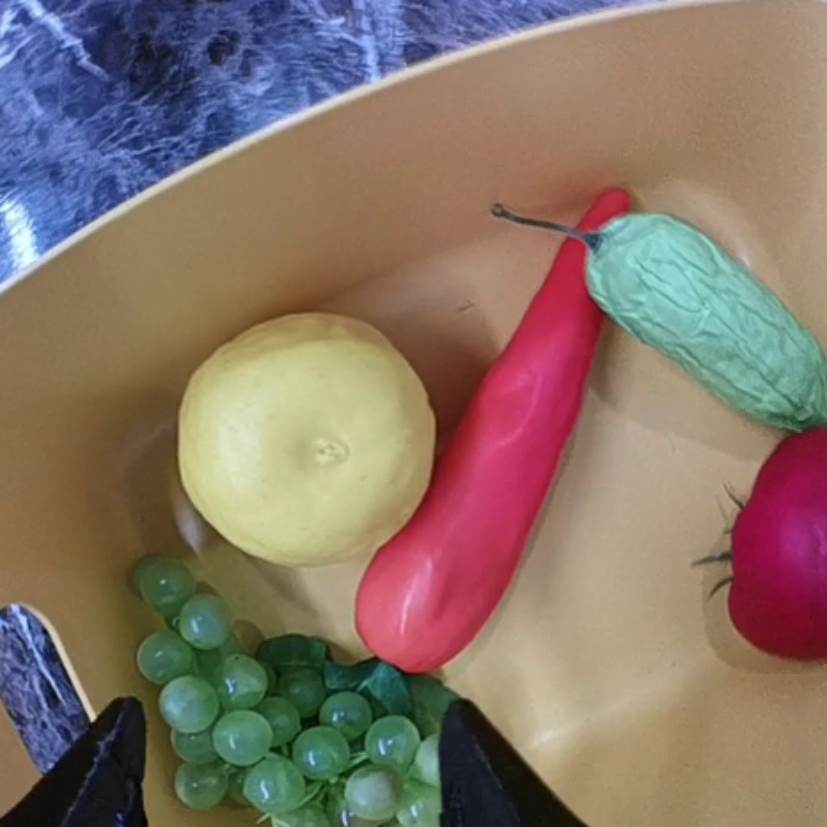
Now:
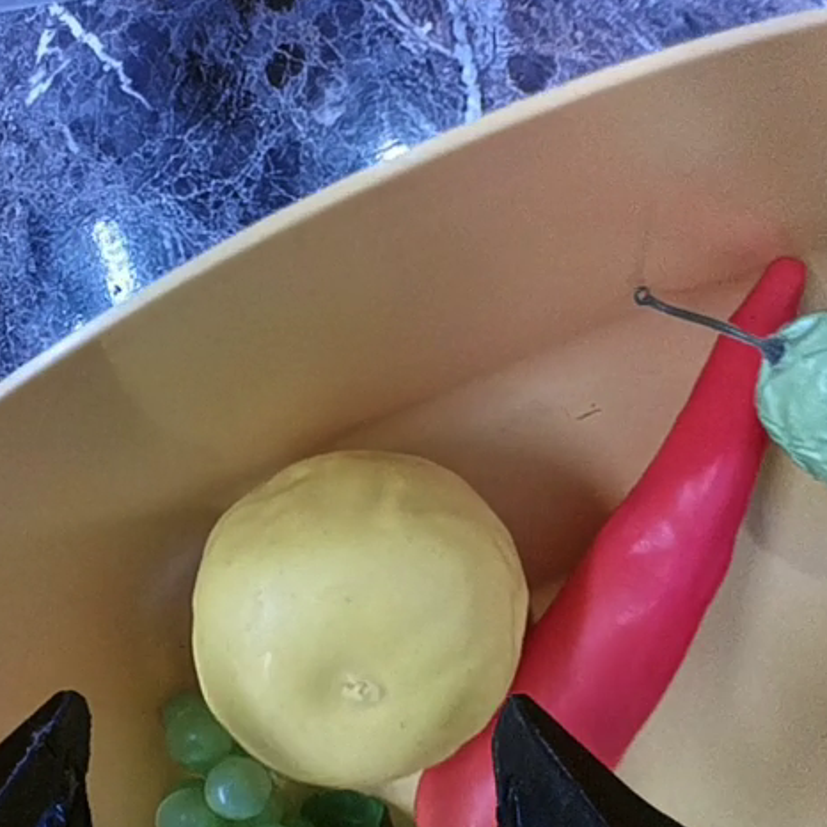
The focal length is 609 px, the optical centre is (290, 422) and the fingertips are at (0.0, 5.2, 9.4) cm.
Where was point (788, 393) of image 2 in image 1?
[607, 270]
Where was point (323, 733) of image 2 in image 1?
[303, 494]
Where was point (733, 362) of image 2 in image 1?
[571, 258]
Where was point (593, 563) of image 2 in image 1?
[478, 404]
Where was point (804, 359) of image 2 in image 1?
[616, 245]
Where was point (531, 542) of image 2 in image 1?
[434, 393]
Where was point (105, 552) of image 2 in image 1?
[89, 421]
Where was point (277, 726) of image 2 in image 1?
[264, 498]
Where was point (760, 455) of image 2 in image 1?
[597, 328]
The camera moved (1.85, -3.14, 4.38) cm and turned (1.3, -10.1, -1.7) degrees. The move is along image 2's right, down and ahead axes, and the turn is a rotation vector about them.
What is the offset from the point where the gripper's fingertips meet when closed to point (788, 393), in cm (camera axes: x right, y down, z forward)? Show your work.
In image 1: (607, 270)
Lens distortion: too large to triangulate
Estimated depth: about 9.4 cm
Right of the camera: about 10.0 cm
Down from the camera: about -0.6 cm
Offset = (right, down, depth) - fingertips = (10.0, -0.6, 9.4) - (0.0, 5.2, 9.4) = (10.0, -5.8, 0.0) cm
Between the fingers? no
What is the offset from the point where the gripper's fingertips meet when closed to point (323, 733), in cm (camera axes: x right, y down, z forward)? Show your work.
In image 1: (303, 494)
Lens distortion: too large to triangulate
Estimated depth: about 10.0 cm
Right of the camera: about 0.6 cm
Down from the camera: about 5.6 cm
Offset = (right, down, depth) - fingertips = (0.6, 5.6, 10.0) - (0.0, 5.2, 9.4) = (0.6, 0.4, 0.6) cm
Between the fingers? yes
